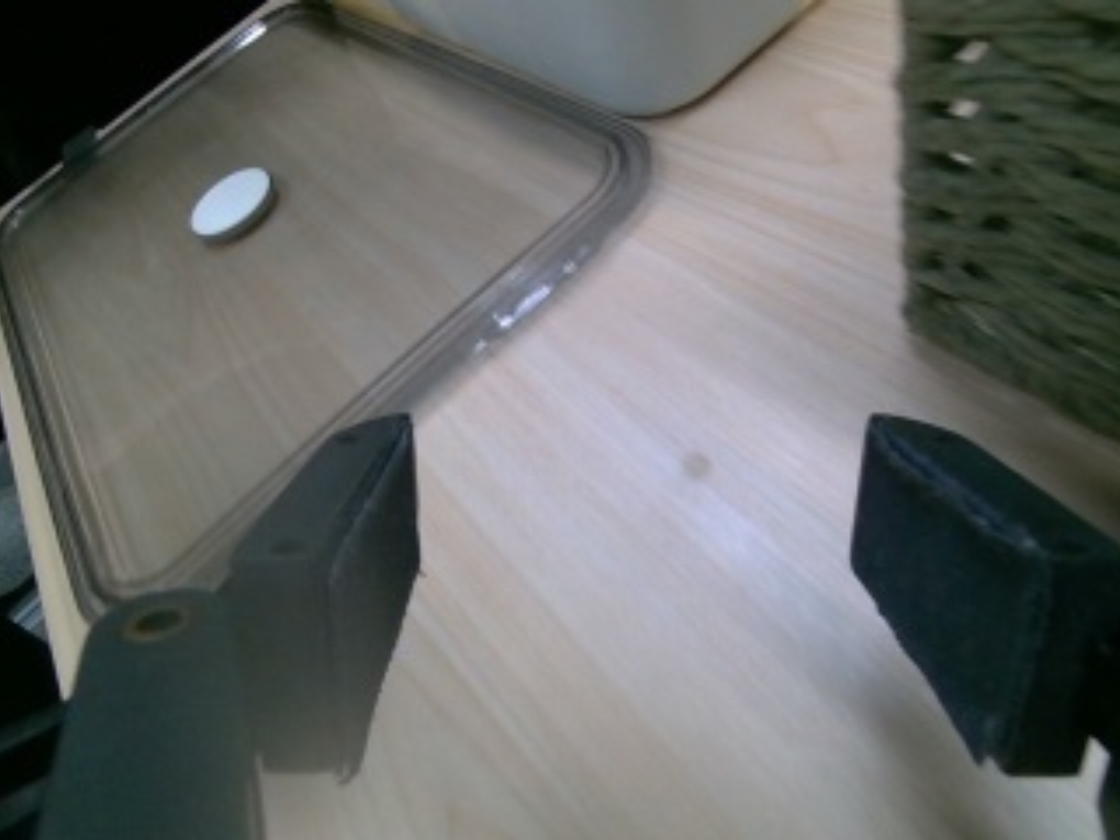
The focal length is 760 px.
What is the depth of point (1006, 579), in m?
0.07
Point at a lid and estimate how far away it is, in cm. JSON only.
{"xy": [208, 344], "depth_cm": 25.2}
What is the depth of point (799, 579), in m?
0.14
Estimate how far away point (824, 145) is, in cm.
19.8
